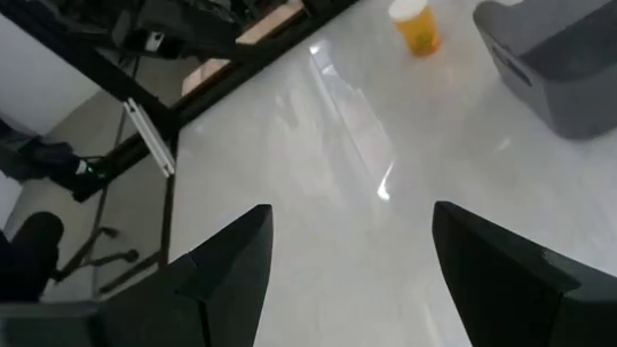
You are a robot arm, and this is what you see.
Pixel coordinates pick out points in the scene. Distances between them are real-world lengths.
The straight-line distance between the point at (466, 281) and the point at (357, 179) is 32 cm.
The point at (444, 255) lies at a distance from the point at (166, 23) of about 25 cm.
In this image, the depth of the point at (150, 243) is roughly 58 cm.
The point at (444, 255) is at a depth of 10 cm.
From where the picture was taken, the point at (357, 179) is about 41 cm away.
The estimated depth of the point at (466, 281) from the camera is 9 cm.
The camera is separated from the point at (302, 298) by 37 cm.
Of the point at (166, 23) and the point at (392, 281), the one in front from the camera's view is the point at (166, 23).
